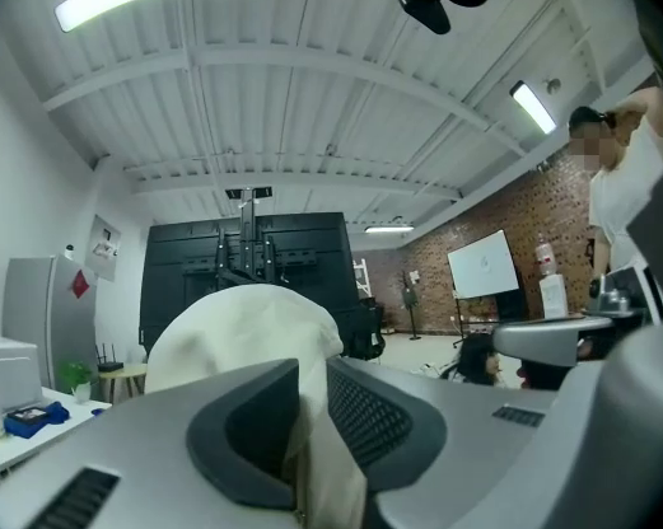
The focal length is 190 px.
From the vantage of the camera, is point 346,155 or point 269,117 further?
point 346,155

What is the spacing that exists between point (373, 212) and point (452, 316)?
10.664ft

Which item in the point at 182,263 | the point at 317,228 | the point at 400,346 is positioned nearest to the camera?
the point at 182,263

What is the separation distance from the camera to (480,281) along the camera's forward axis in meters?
3.182

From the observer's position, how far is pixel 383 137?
2352 mm

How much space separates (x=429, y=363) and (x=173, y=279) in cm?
371.9

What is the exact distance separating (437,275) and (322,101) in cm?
474.5

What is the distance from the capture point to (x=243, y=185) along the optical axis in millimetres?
2481

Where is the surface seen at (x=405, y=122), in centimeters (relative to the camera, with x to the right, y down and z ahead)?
(100.5, -184.1, 211.5)

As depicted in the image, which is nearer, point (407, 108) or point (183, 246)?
point (183, 246)

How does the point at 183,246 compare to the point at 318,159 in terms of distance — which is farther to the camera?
the point at 318,159

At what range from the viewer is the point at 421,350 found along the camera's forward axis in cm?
376.5

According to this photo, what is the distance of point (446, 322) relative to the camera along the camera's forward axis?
4546mm

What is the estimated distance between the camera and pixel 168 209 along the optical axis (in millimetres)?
2754

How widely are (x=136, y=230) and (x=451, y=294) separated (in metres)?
6.563

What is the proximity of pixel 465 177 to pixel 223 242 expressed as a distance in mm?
4692

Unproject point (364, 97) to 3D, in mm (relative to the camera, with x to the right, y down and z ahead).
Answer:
(409, -1837, 1711)

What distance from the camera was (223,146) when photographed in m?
1.953

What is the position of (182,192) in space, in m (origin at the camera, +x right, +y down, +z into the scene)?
(-2.284, -1.128, 2.347)

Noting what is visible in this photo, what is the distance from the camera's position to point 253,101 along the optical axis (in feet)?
4.938

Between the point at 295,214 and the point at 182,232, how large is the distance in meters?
0.777

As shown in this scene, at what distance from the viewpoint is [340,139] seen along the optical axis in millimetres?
2280

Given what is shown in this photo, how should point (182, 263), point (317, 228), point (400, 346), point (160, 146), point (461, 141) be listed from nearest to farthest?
point (182, 263) → point (317, 228) → point (160, 146) → point (461, 141) → point (400, 346)
